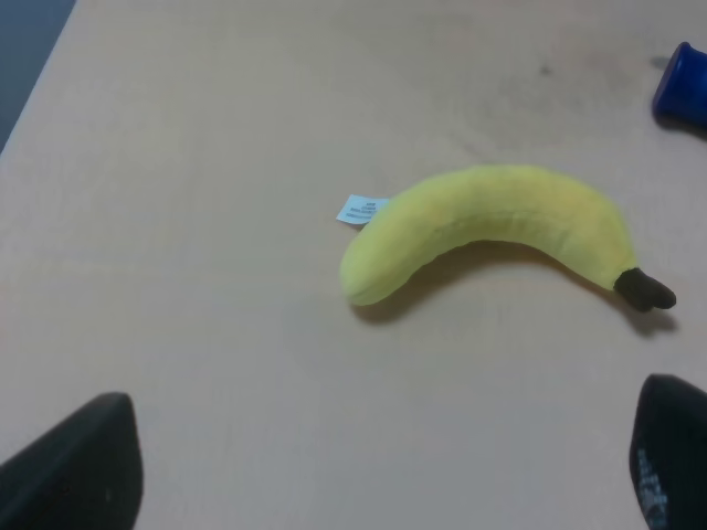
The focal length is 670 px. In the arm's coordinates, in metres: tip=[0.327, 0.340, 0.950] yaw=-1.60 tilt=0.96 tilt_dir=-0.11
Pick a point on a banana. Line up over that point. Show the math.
Banana: at (541, 209)
Spot straight below the gripper: below the picture
Gap right in the picture ≈ 0.121 m
Gap up in the picture ≈ 0.189 m
Picture right, in the arm's axes = (cos(yaw), sin(yaw)) = (cos(-1.60), sin(-1.60)) = (-0.029, -1.000)
Picture up, in the arm's axes = (-sin(yaw), cos(yaw)) = (1.000, -0.029)
Move = gap right × picture right + gap up × picture up = 0.121 × (-0.029, -1.000) + 0.189 × (1.000, -0.029) = (0.185, -0.126) m
Goal = tip + move = (0.327, 0.340) + (0.185, -0.126) = (0.512, 0.214) m
Distance to move = √(0.185² + (-0.126)²) = 0.224 m
Lined up already (within 0.02 m)? 0.224 ≥ 0.02, so no
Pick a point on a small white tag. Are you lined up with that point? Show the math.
Small white tag: at (359, 209)
Spot straight below the gripper: below the picture
Gap right in the picture ≈ 0.022 m
Gap up in the picture ≈ 0.220 m
Picture right, in the arm's axes = (cos(yaw), sin(yaw)) = (cos(-1.60), sin(-1.60)) = (-0.029, -1.000)
Picture up, in the arm's axes = (-sin(yaw), cos(yaw)) = (1.000, -0.029)
Move = gap right × picture right + gap up × picture up = 0.022 × (-0.029, -1.000) + 0.220 × (1.000, -0.029) = (0.219, -0.028) m
Goal = tip + move = (0.327, 0.340) + (0.219, -0.028) = (0.546, 0.312) m
Distance to move = √(0.219² + (-0.028)²) = 0.221 m
Lined up (within 0.02 m)? 0.221 ≥ 0.02, so no
